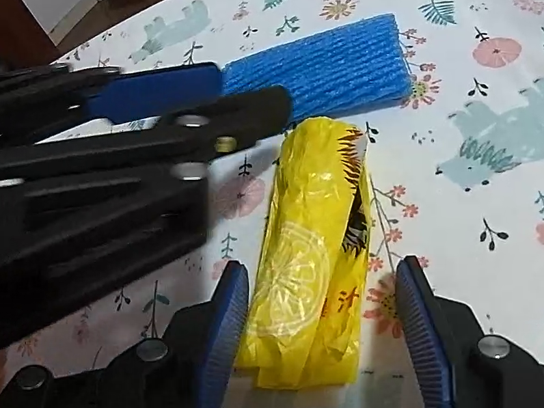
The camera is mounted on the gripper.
Question: Tell me how wide the yellow bag at <301, 337> is.
Answer: In reality, the yellow bag at <301, 337> is 33 mm wide.

Question: What distance separates the yellow bag at <301, 337> from the camera?
Answer: The distance from the camera to the yellow bag at <301, 337> is 109 mm.

